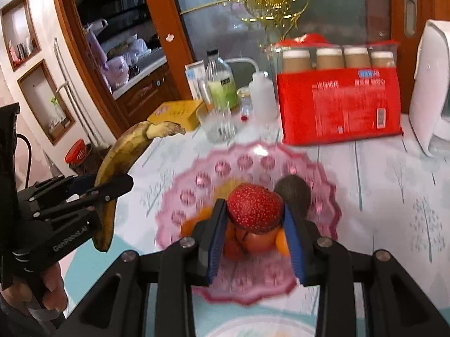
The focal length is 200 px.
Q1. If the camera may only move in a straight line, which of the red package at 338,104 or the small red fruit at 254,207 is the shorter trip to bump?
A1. the small red fruit

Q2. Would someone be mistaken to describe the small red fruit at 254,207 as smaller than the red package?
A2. no

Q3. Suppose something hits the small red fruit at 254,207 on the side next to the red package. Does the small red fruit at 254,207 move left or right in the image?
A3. left

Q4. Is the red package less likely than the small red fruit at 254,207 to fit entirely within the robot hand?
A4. yes

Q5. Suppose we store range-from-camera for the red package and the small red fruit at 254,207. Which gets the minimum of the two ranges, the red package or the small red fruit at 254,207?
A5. the small red fruit

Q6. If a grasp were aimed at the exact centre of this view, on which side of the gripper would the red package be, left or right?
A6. right

